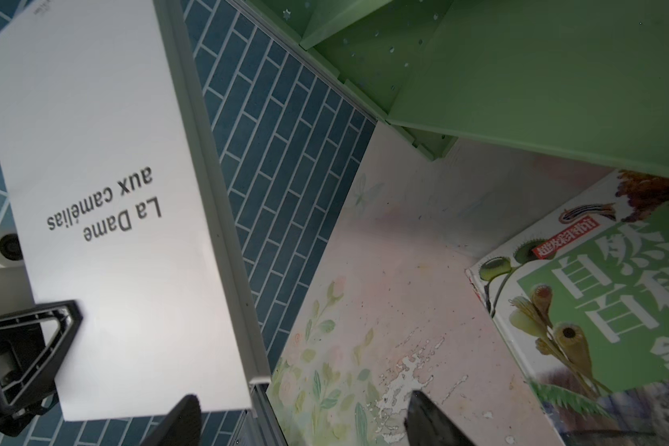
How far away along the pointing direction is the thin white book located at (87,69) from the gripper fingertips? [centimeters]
13 cm
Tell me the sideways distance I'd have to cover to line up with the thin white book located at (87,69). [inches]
left: 5 in
